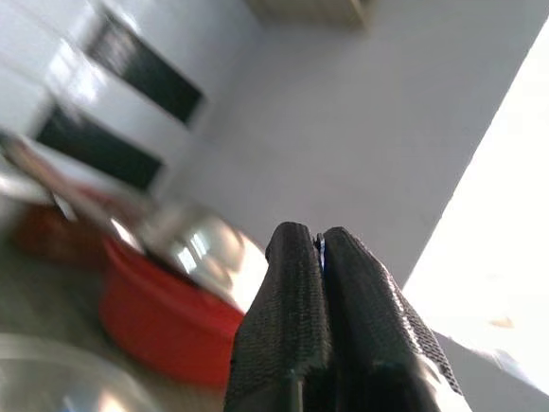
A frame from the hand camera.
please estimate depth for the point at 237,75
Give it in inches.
about 36.6 inches

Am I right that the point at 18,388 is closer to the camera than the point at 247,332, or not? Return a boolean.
false

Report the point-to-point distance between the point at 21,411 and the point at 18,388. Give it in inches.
about 0.5 inches

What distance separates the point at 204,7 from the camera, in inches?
about 33.4 inches

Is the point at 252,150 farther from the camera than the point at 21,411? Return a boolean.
true

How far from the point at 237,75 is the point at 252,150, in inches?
about 8.9 inches

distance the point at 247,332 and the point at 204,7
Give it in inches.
about 36.3 inches

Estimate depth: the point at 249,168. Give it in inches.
about 31.9 inches

